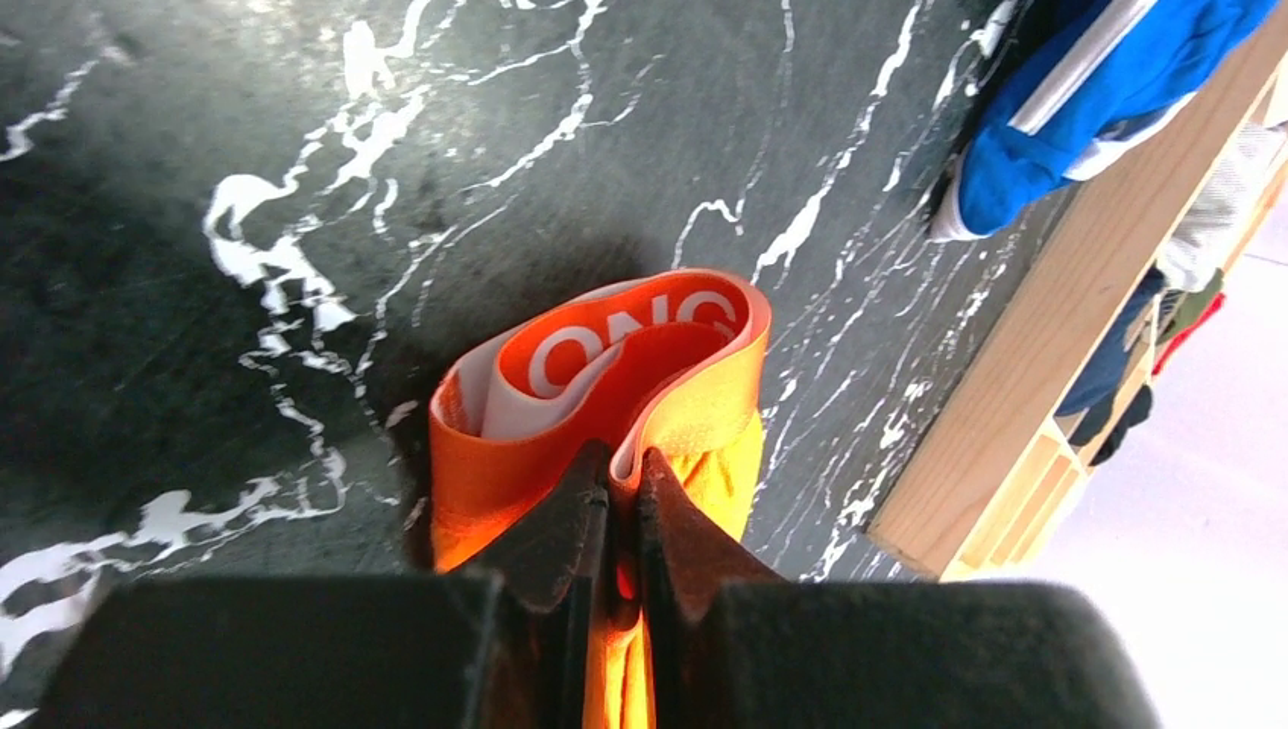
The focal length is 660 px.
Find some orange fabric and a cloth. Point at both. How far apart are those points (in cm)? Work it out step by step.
Orange fabric: at (659, 337), depth ≈ 14.3 cm
Cloth: at (1111, 76), depth ≈ 21.6 cm
Offset across the image ≈ 17.8 cm
Depth offset = 21.6 - 14.3 = 7.3 cm
Distance = sqrt(offset across the image^2 + depth offset^2) = sqrt(17.8^2 + 7.3^2) = 19.2 cm
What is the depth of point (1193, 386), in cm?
74.0
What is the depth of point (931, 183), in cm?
24.8
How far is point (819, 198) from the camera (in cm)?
20.2
